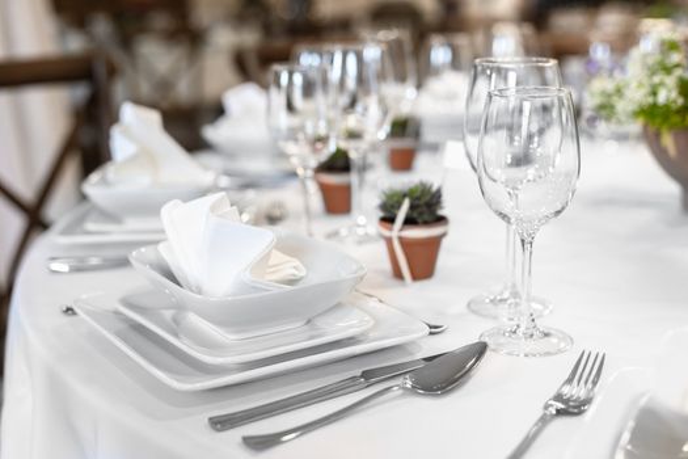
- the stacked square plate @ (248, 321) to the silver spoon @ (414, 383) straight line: 14.1cm
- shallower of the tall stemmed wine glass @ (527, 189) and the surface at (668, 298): the tall stemmed wine glass @ (527, 189)
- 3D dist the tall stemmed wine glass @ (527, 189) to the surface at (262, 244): 21.2cm
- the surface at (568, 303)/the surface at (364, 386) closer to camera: the surface at (364, 386)
